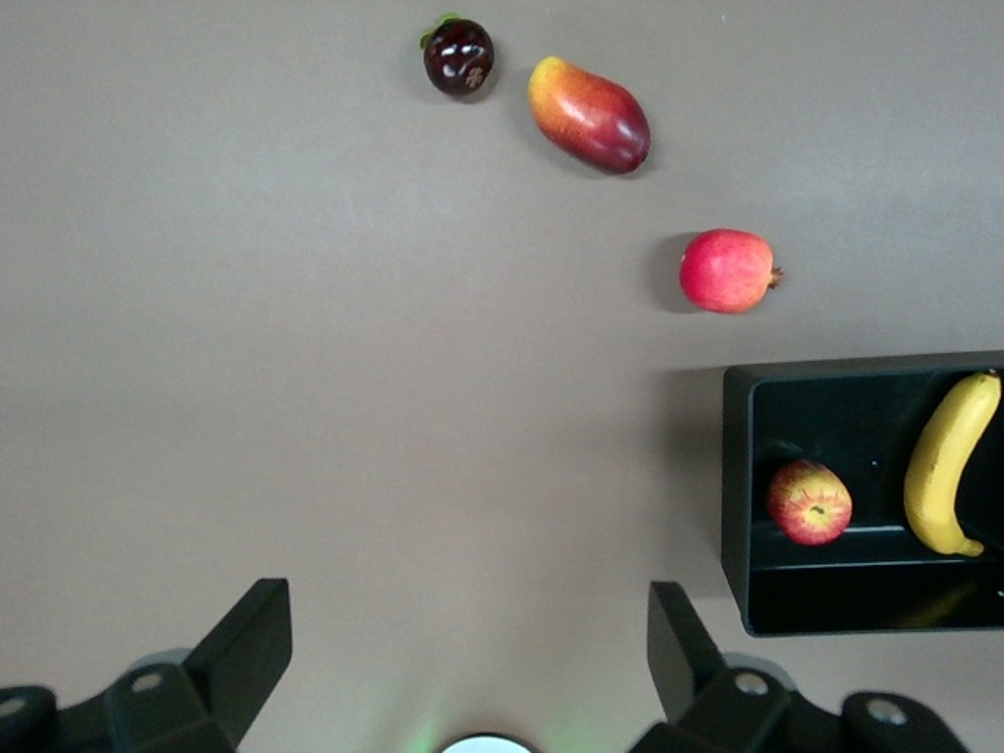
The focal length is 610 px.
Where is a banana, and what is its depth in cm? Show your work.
Position in the image: (957, 424)
Edges: (939, 553), (959, 381)
Size in pixels = √((959 - 939)² + (553 - 381)²) = 173 px
Actual size ≈ 17.0 cm
Depth = focal length · actual size / size in pixels = 610 · 17.0 / 173 = 59.9 cm
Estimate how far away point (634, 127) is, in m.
0.512
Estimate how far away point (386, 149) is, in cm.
57.2
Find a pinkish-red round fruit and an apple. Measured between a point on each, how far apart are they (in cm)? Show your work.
Pinkish-red round fruit: at (727, 265), depth ≈ 51.2 cm
Apple: at (810, 505), depth ≈ 55.5 cm
Difference across the image ≈ 23.1 cm
Depth difference = 55.5 - 51.2 = 4.3 cm
Straight-line distance = √(difference across the image² + depth difference²) = √(23.1² + 4.3²) = 23.5 cm
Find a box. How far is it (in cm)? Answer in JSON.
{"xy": [852, 416], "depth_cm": 60.4}
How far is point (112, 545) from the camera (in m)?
0.673
